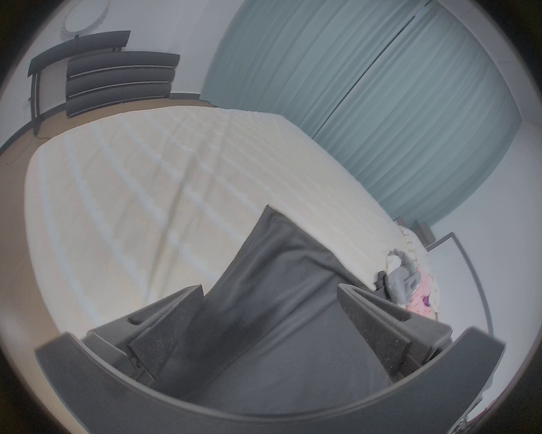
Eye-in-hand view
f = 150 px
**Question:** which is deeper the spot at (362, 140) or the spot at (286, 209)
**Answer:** The spot at (362, 140)

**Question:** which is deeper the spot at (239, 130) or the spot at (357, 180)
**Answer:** The spot at (357, 180)

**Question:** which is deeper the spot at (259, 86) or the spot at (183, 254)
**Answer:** The spot at (259, 86)

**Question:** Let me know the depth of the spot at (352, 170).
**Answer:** Around 52.3 inches

